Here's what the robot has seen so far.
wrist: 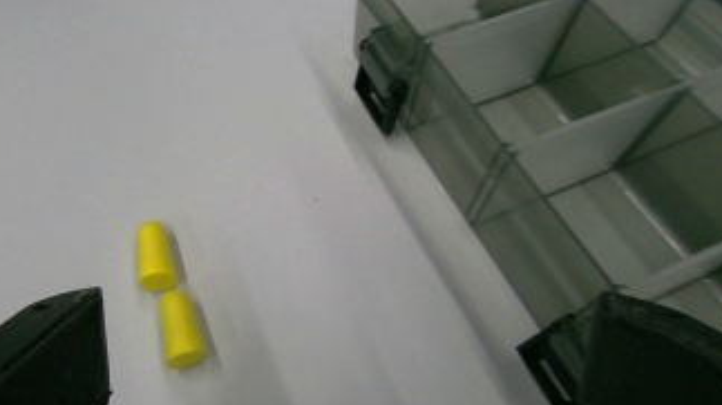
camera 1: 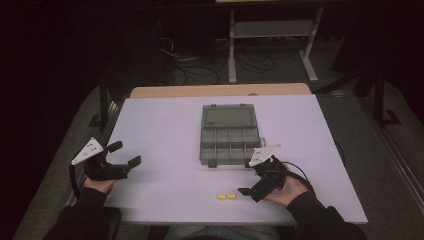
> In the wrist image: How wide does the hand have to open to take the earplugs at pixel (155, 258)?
1.2 cm
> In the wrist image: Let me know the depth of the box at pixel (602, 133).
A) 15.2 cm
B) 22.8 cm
A
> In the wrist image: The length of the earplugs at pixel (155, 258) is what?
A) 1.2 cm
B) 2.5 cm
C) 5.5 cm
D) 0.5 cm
B
